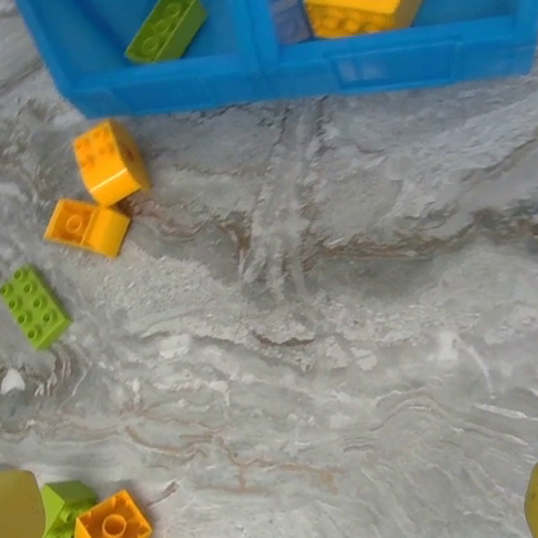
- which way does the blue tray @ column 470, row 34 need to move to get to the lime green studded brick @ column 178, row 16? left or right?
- Left
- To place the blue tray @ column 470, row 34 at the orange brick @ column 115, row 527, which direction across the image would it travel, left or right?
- Left
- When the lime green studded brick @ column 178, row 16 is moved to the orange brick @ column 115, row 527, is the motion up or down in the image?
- Down
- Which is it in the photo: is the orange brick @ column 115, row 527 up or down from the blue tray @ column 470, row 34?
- Down
